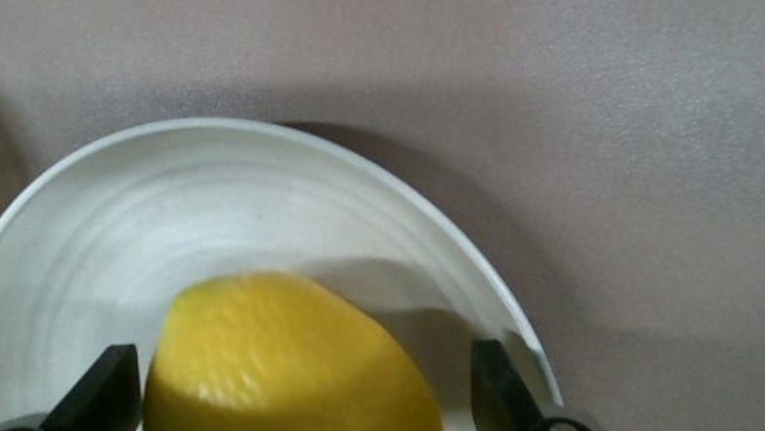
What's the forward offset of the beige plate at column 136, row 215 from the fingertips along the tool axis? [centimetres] Approx. 2.4 centimetres.
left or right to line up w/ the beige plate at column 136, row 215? Left.
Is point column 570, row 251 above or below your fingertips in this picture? Above.
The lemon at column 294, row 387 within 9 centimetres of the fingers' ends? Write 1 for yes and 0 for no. 1
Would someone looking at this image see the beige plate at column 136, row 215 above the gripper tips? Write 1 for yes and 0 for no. 1.
